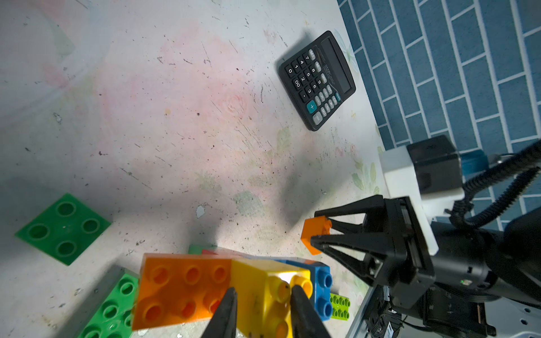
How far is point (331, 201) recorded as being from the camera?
352mm

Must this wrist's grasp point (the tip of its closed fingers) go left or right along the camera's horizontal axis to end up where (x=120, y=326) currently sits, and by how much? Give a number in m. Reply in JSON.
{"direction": "left", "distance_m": 0.108}

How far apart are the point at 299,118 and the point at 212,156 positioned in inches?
6.99

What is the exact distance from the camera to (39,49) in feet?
0.498

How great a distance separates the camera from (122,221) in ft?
0.549

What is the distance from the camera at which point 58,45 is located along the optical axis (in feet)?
0.521

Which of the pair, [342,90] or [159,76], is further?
[342,90]

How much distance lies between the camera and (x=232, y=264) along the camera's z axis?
0.112 metres

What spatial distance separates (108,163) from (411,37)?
66.2 cm

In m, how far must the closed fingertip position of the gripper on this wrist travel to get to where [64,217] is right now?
0.130

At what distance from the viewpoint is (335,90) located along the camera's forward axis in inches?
14.40

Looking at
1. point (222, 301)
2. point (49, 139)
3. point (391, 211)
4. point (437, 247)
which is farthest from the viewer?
point (391, 211)

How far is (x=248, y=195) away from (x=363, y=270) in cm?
14.9

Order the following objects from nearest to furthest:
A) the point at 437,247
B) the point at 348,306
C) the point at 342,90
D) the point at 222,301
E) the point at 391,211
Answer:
the point at 222,301 → the point at 437,247 → the point at 391,211 → the point at 348,306 → the point at 342,90

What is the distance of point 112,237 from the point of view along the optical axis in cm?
16.2

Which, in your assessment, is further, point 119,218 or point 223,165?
point 223,165

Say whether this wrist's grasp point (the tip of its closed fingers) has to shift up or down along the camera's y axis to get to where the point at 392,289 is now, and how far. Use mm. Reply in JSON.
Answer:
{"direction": "down", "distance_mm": 42}

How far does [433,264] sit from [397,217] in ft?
0.155

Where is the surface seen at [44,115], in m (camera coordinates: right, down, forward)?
(-0.172, -0.049, 0.148)

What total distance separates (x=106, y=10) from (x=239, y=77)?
0.472ft

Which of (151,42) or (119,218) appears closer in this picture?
(119,218)

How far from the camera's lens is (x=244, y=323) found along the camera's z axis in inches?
3.60

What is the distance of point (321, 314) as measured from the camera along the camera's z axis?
0.123 meters

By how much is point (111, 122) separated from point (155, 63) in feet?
0.254

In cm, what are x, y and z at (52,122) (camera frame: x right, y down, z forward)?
(-16.8, -4.5, 15.0)

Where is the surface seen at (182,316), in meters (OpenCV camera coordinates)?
(-0.042, 0.065, 0.097)

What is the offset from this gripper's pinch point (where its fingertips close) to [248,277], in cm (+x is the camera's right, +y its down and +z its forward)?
(-0.8, -0.5, 0.0)
